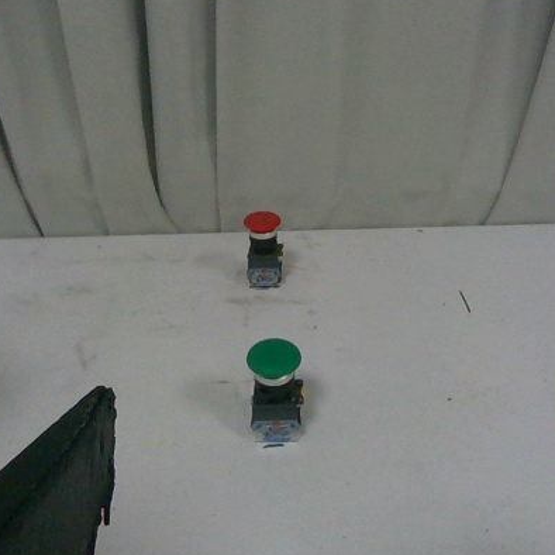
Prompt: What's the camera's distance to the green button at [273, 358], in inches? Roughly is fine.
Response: 15

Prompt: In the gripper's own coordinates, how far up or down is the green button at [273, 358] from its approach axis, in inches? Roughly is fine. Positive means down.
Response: 7

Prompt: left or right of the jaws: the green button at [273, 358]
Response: left

